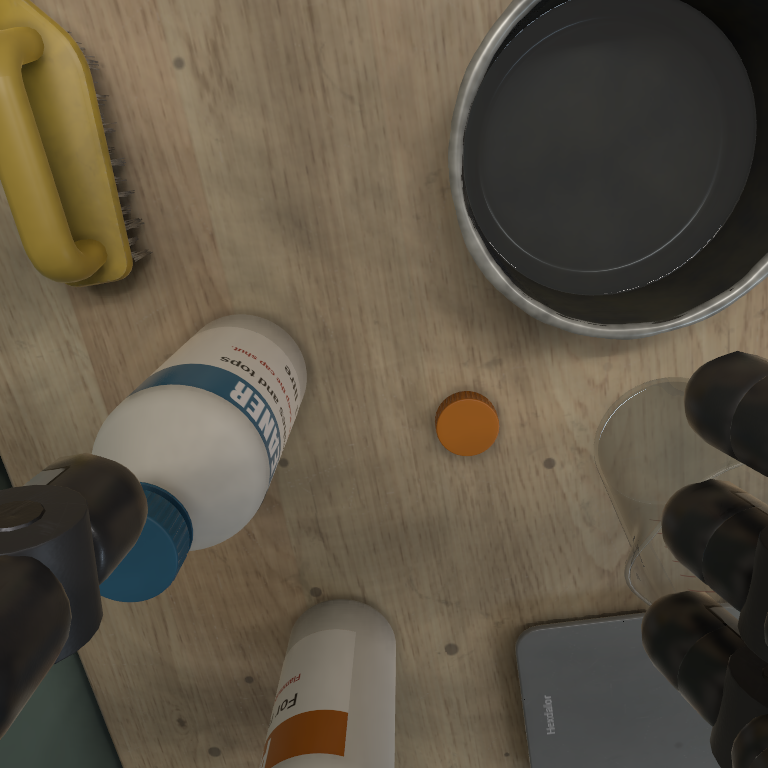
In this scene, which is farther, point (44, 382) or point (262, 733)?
point (262, 733)

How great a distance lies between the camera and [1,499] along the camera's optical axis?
13.2 centimetres

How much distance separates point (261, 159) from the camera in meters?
0.429

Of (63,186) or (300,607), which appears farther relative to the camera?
(300,607)

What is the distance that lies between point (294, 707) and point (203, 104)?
0.387 m

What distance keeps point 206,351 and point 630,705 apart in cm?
44.0

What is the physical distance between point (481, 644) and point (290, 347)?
0.294 m

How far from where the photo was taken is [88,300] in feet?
1.518

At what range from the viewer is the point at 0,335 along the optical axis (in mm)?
473

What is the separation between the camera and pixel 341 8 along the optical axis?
39.9 cm

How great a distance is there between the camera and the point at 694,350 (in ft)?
1.520

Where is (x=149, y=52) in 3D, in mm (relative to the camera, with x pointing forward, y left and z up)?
(410, 142, 201)

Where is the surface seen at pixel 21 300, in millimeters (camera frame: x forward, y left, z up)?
(464, 248, 57)

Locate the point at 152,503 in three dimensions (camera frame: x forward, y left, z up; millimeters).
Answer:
(265, 91, -47)

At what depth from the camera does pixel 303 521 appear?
51.6 centimetres

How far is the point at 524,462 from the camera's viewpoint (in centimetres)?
49.5

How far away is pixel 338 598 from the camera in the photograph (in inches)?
21.23

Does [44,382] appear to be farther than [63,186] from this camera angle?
Yes

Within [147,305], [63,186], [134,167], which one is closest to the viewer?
[63,186]

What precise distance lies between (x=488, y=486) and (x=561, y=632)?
0.433ft

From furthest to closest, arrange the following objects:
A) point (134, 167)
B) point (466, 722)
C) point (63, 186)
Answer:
point (466, 722) > point (134, 167) > point (63, 186)

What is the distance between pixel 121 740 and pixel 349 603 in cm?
25.7

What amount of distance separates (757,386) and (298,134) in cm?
35.6
